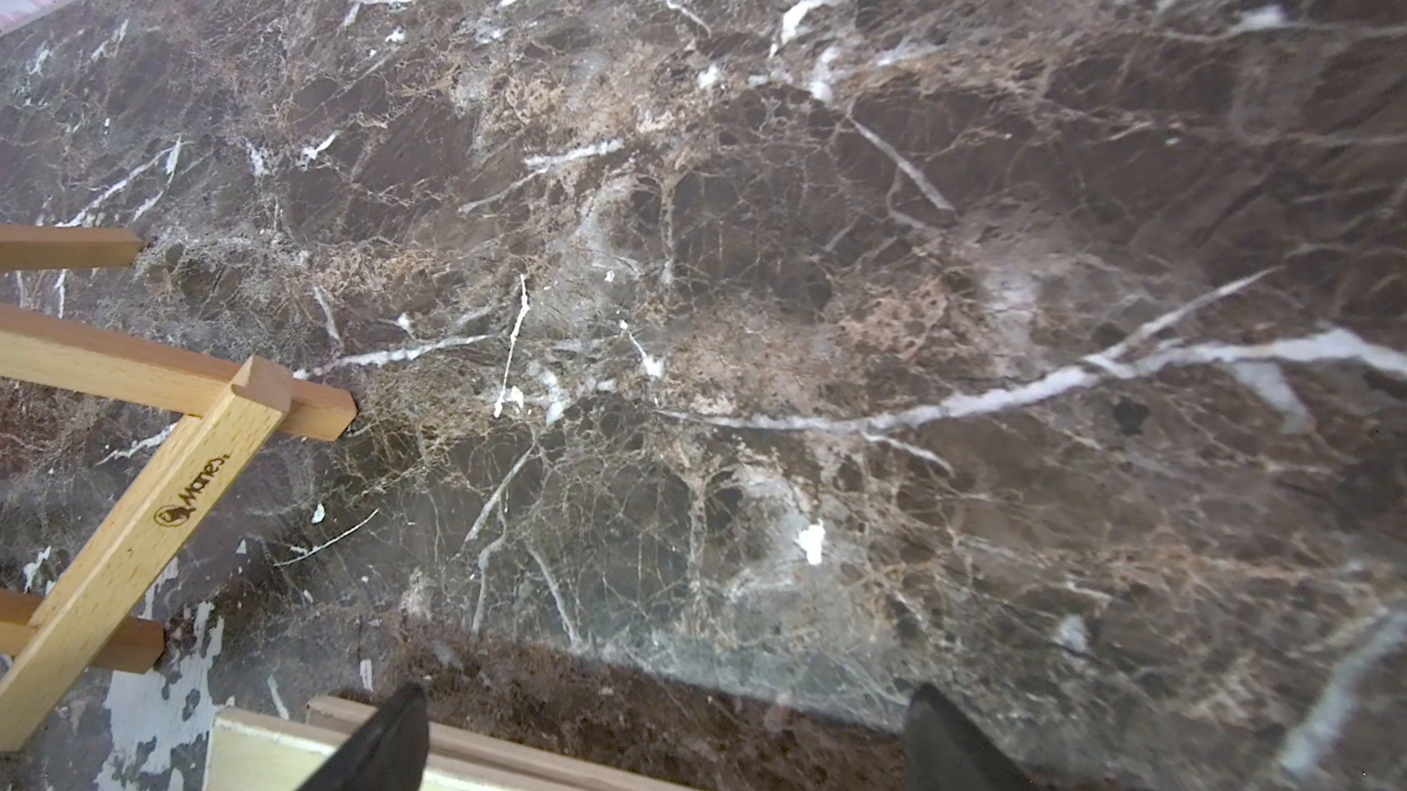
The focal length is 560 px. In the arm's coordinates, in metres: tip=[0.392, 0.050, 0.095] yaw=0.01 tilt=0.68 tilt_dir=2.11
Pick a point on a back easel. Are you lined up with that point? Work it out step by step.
Back easel: pixel (123, 528)
Going straight down, the gripper lands at: (783, 540)
Gap right in the picture: about -0.238 m
Gap up in the picture: about -0.006 m (as if seen from straight overhead; perspective puts the point's pixel above the landing spot)
Picture right, in the arm's axes = (cos(yaw), sin(yaw)) = (cos(0.01), sin(0.01)) = (1.000, 0.010)
Picture up, in the arm's axes = (-sin(yaw), cos(yaw)) = (-0.010, 1.000)
Move = gap right * picture right + gap up * picture up = -0.238 * (1.000, 0.010) + (-0.006) * (-0.010, 1.000) = (-0.238, -0.008) m
Target = tip + move = (0.392, 0.050) + (-0.238, -0.008) = (0.154, 0.042) m
Distance to move = sqrt((-0.238)^2 + (-0.008)^2) = 0.238 m
Lined up (within 0.02 m)? 0.238 >= 0.02, so no
